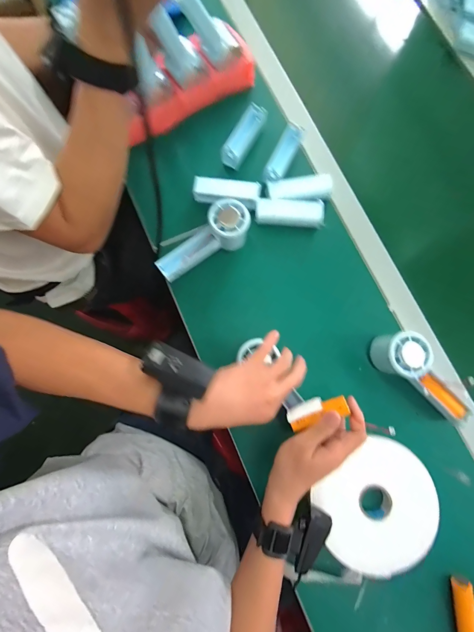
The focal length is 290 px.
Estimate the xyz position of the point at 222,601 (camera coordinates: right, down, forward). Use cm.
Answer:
(-1.5, 29.6, 30.6)

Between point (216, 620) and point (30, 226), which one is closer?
point (216, 620)

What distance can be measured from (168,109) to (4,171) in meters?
0.283

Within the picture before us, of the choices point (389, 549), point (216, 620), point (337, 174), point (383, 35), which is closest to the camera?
point (216, 620)

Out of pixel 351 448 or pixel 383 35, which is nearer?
pixel 351 448

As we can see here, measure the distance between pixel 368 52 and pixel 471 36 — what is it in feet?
6.485

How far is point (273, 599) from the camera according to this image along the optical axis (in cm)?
32.9

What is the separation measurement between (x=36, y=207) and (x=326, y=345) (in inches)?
18.64

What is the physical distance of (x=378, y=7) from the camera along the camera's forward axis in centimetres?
181.2

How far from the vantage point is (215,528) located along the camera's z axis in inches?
16.02

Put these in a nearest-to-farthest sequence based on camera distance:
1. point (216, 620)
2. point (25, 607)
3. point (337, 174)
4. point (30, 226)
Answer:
point (25, 607) → point (216, 620) → point (30, 226) → point (337, 174)

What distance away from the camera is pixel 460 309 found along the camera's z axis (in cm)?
115.3

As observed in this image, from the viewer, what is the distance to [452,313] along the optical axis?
3.854ft

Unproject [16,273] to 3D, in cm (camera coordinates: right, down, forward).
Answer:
(-39.6, -7.7, 52.7)

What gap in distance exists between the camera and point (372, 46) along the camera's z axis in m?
1.963

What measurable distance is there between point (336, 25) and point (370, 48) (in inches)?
10.99

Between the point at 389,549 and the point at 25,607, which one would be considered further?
the point at 389,549

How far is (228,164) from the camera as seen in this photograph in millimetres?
484

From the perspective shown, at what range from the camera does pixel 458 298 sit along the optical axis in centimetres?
114.0

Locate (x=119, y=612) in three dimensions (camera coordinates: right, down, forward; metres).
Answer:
(-0.096, 0.242, 0.240)

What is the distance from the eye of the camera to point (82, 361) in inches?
11.47

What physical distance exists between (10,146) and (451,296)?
1369 mm

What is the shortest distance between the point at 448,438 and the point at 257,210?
43.1cm
